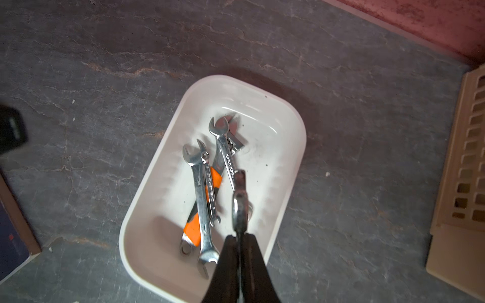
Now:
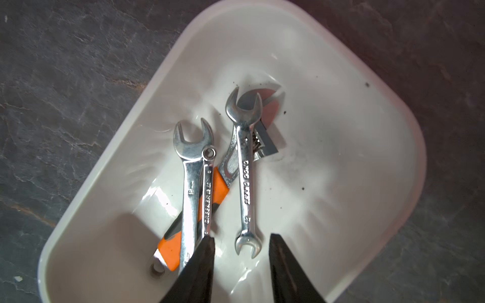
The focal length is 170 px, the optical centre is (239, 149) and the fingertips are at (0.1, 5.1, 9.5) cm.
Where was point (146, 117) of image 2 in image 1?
[166, 147]
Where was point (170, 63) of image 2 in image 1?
[176, 116]
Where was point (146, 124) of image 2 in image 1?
[166, 152]
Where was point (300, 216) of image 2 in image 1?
[270, 182]
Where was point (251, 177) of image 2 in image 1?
[233, 165]
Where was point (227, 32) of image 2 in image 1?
[202, 93]
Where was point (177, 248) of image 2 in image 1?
[197, 226]
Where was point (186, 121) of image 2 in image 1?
[188, 145]
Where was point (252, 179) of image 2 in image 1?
[234, 166]
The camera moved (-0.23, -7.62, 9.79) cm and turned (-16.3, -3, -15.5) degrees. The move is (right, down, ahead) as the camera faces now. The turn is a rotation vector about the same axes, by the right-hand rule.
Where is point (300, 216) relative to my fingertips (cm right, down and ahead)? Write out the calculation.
In image 1: (270, 182)
Lens distortion: small
With the camera's turn undone = (270, 182) rotated by (16.3, 3, 15.5) degrees = (275, 142)
Disparity in y = 142 - 216 = -74 px
Pixels from centre = 142 - 149 = -7 px
Depth = (focal length * move down - pixels from centre * move ahead) / disparity = (170 * (-7.62) - (-7) * 9.79) / (-74) = (-1295.4 - (-68.53)) / (-74) = -1226.87 / (-74) = 16.6 cm
Right of the camera ~ 5.9 cm
Down from the camera ~ 6.1 cm
Offset = (right, down, depth) - fingertips = (5.9, 6.1, 16.6) - (0.1, 5.1, 9.5) = (5.8, 1.0, 7.1) cm
Between the fingers? no
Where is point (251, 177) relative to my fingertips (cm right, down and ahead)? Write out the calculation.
In image 1: (233, 165)
Lens distortion: small
With the camera's turn undone = (233, 165) rotated by (16.3, 3, 15.5) degrees = (244, 116)
Disparity in y = 116 - 177 = -61 px
Pixels from centre = 116 - 149 = -33 px
Depth = (focal length * move down - pixels from centre * move ahead) / disparity = (170 * (-7.62) - (-33) * 9.79) / (-61) = (-1295.4 - (-323.07)) / (-61) = -972.33 / (-61) = 15.9 cm
Right of the camera = (x - centre x) * depth / focal length = (251 - 239) * 15.9 / 170 = 1.1 cm
Down from the camera = (y - centre y) * depth / focal length = (177 - 149) * 15.9 / 170 = 2.6 cm
Offset = (right, down, depth) - fingertips = (1.1, 2.6, 15.9) - (0.1, 5.1, 9.5) = (1.0, -2.5, 6.4) cm
Between the fingers? no
